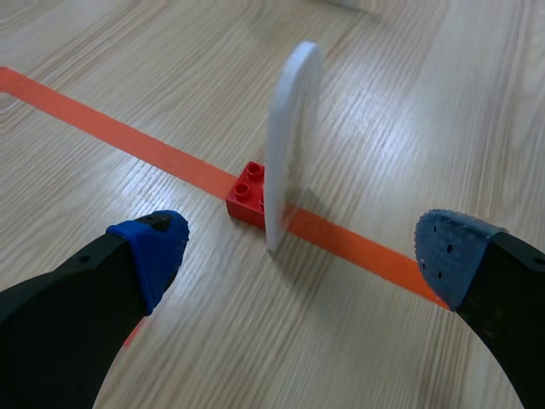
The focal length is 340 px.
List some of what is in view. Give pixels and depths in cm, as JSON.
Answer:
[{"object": "small red plastic brick", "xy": [248, 191], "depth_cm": 19.5}]

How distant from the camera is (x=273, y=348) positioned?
0.174 metres

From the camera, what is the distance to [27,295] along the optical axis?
62 millimetres

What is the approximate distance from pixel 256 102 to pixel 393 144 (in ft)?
0.359

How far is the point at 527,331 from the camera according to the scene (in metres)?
0.076

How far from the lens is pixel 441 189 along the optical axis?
230 millimetres

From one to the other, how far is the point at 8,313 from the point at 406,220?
20.6cm

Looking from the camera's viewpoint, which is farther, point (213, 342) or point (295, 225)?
point (295, 225)

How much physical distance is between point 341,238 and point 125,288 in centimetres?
14.3

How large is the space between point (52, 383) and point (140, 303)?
0.032m

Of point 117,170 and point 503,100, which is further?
point 503,100

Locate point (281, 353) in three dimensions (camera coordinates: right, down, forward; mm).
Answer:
(3, 74, 173)

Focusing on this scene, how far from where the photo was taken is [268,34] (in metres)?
0.306

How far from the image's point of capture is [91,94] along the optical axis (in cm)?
25.7

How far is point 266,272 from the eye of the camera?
0.194 metres

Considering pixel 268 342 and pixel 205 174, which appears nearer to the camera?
pixel 268 342

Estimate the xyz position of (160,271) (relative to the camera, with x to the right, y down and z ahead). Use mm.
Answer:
(-36, 19, 103)

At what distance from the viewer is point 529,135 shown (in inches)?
10.30
